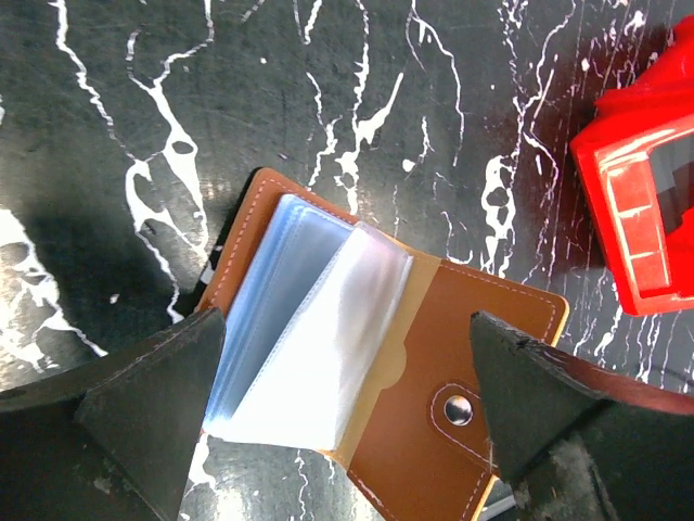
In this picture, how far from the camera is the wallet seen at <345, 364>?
0.172 m
